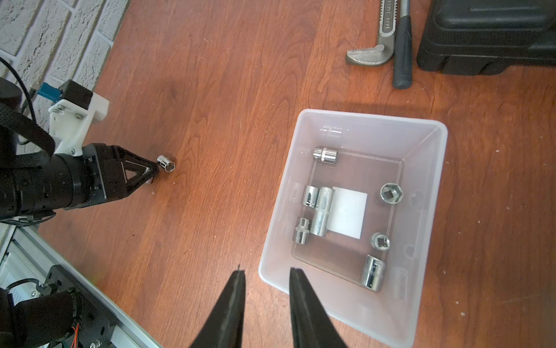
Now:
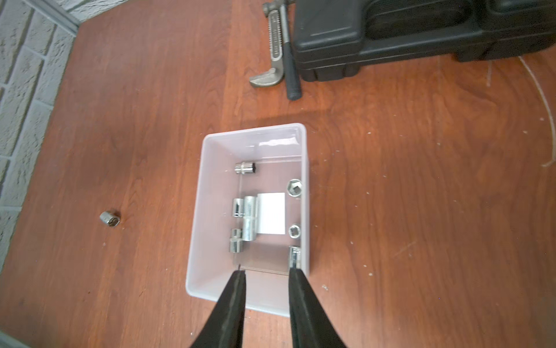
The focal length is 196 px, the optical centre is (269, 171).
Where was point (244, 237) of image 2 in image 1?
[313, 230]
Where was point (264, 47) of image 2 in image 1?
[369, 18]
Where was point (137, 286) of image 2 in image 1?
[182, 244]
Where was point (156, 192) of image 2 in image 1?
[214, 155]
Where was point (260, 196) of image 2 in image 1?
[338, 190]
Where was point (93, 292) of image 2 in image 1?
[137, 235]
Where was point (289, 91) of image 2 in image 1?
[396, 77]
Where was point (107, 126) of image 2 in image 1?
[168, 73]
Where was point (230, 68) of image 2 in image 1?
[319, 35]
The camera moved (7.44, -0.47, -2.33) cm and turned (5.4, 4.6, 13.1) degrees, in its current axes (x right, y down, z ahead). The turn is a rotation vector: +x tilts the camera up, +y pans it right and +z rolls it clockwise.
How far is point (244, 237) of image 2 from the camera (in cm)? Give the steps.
In image 1: (313, 230)
Lens distortion: small
Corrected for the turn = (313, 230) rotated by (-5.4, -4.6, -13.1) degrees = (312, 239)
Shift in x = 312 - 244 = 68 px
Pixels from centre = 312 - 269 = 43 px
Depth = (focal length × move right - pixels from centre × move ahead) / shift = (196 × 7.44 - 43 × (-2.33)) / 68 = (1458.24 - (-100.19)) / 68 = 1558.43 / 68 = 22.9 cm
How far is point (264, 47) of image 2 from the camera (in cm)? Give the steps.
In image 1: (369, 18)
Lens distortion: small, but non-square pixels can throw off triangulation
Depth ≈ 30.8 cm
